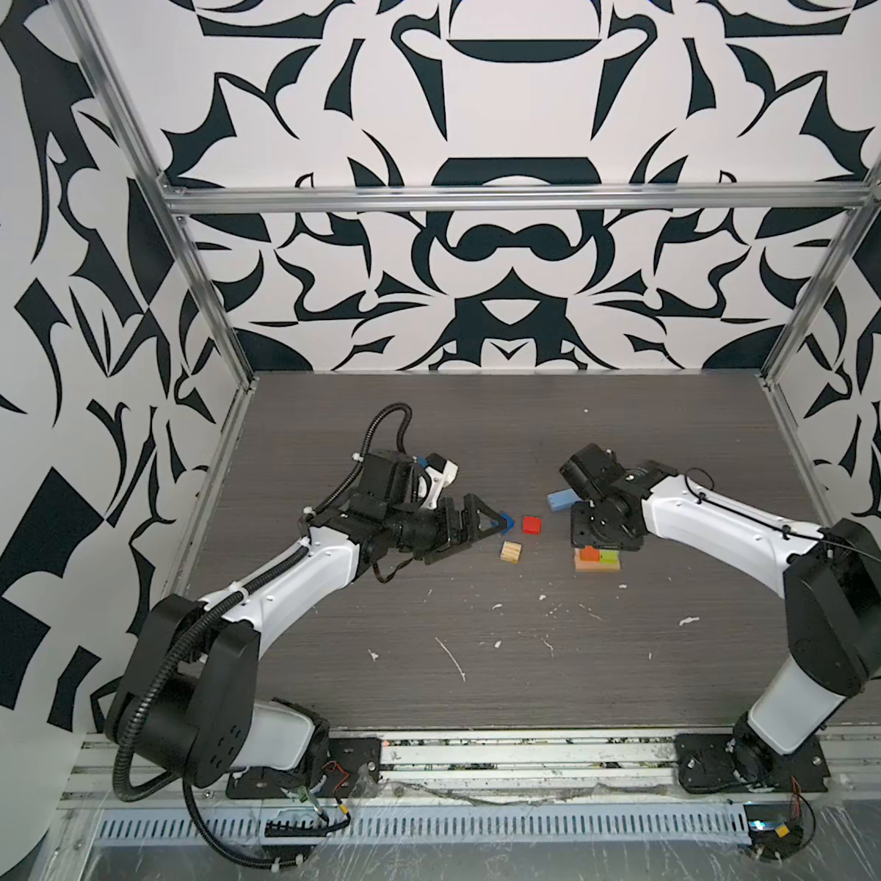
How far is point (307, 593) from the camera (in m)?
0.554
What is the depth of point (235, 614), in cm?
46.4
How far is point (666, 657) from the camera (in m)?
0.853
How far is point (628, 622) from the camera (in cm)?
88.8
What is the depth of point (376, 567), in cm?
72.3
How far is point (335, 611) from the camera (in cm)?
89.6
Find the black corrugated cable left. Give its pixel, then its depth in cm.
(296, 549), 57.1 cm
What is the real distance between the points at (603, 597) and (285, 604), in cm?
55.8
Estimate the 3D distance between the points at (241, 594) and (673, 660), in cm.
65.9
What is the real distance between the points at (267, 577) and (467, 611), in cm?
45.5
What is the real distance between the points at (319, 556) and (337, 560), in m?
0.022
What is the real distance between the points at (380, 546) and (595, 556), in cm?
41.5
